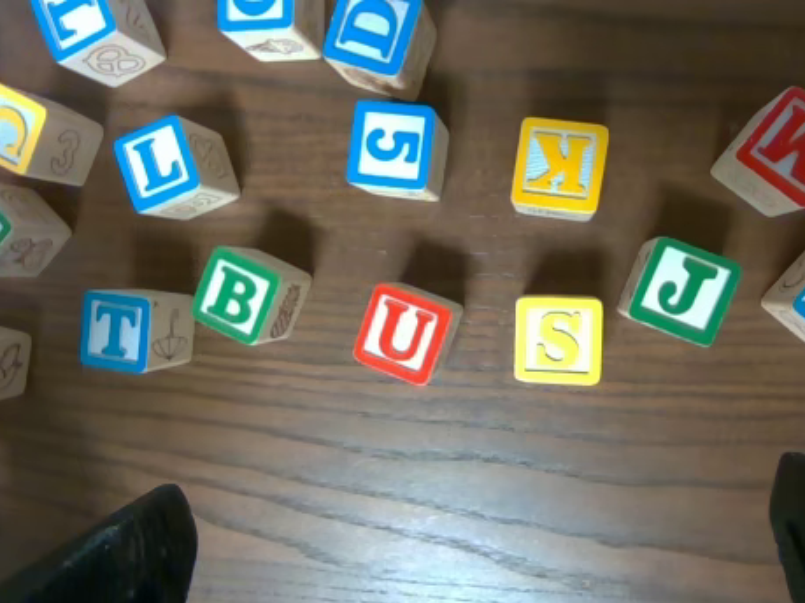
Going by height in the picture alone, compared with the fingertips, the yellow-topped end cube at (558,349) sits higher.
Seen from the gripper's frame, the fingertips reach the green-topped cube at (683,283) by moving 73 mm to the right, 1 mm up and 107 mm forward.
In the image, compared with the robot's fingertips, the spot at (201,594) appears lower.
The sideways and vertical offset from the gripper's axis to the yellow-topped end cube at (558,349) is 32 mm to the right and 23 mm down.
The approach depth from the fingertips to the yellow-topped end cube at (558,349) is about 104 mm.
